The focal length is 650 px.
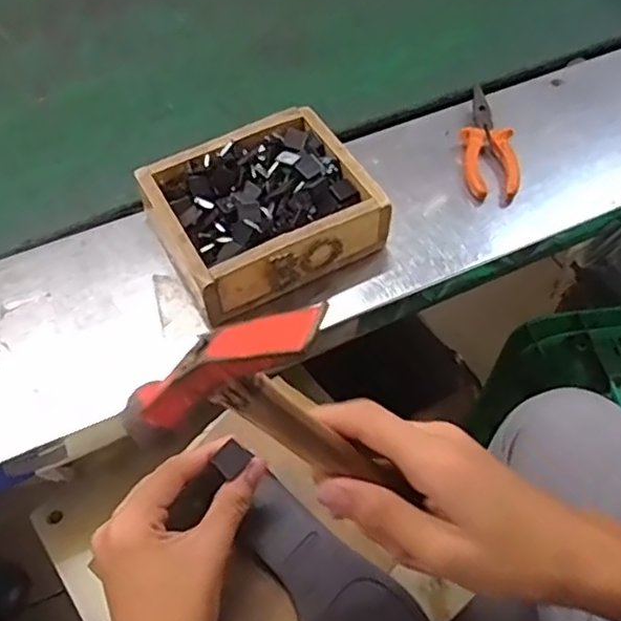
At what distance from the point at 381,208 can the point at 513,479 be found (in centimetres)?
28.8

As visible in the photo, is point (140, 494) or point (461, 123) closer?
point (140, 494)

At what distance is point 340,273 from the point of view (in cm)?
58.4

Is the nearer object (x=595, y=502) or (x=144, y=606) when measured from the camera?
(x=144, y=606)

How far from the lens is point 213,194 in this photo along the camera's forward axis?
561mm

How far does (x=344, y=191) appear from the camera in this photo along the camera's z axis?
582 millimetres

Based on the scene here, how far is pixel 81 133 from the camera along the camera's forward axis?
2.297 ft

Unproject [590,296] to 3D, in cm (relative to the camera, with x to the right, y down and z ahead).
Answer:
(53.8, -2.9, 126.3)

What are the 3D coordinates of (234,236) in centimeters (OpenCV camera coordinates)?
(-6.6, -6.4, 55.3)

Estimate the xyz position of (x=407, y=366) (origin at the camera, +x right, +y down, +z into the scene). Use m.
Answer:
(0.174, 0.100, 1.176)

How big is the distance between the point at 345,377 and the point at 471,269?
2.242 ft

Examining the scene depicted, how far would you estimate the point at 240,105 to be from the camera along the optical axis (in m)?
0.731

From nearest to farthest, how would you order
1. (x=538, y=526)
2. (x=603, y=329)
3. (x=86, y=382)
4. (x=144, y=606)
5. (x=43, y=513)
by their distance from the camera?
(x=538, y=526) < (x=144, y=606) < (x=86, y=382) < (x=43, y=513) < (x=603, y=329)

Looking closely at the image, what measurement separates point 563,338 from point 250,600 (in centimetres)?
53.5

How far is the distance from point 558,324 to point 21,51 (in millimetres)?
746

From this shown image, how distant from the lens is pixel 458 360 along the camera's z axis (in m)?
1.089

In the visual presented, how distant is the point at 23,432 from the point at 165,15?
581 mm

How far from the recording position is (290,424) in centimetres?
30.1

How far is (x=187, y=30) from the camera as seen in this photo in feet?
2.574

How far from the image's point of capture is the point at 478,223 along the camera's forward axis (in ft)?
2.023

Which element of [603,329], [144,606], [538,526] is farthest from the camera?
[603,329]

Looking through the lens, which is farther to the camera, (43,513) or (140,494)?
(43,513)

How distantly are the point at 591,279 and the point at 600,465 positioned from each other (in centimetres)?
75.4
